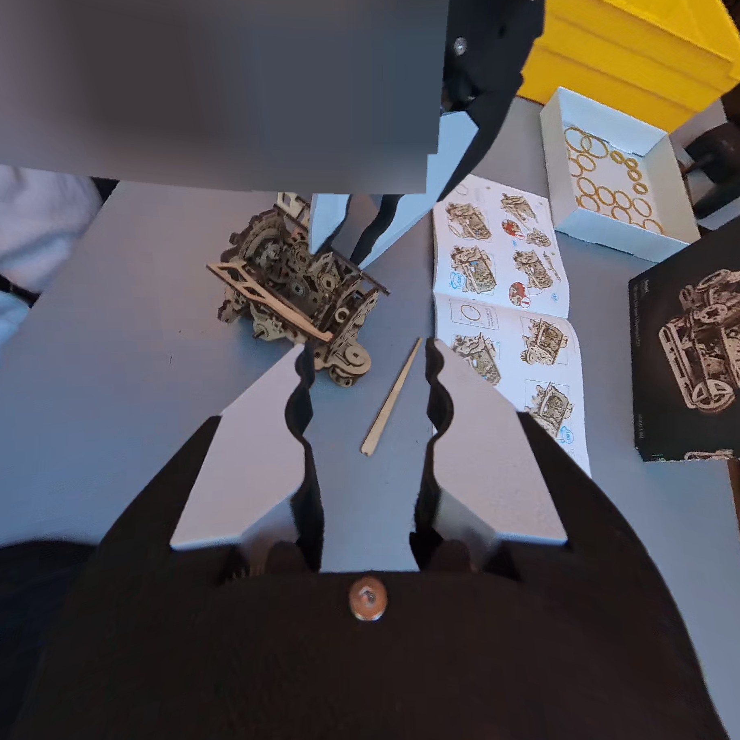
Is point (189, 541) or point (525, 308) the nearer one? Point (189, 541)
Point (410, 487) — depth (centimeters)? Roughly 23.0 cm
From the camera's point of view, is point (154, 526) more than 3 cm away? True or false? True
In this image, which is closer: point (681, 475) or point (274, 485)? Point (274, 485)
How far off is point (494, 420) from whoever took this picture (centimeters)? Roughly 8.9 cm
